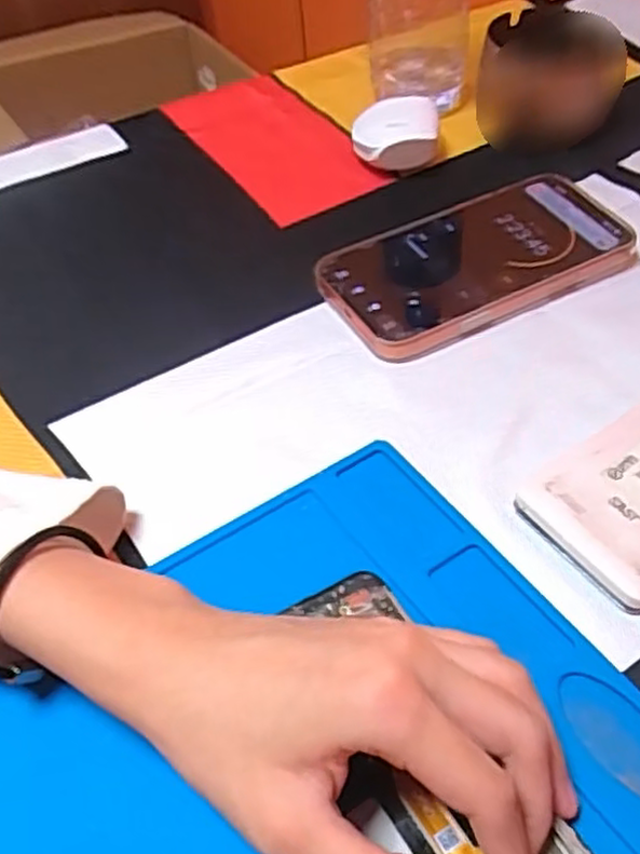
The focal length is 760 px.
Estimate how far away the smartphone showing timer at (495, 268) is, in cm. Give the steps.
Endpoints: (340, 317), (615, 215)
True size ≈ 15.9 cm
Size in pixels = √((615 - 340)² + (317 - 215)²) = 293 px
Distance from the camera = focal length × true size / size in pixels = 760 × 15.9 / 293 = 41.2 cm
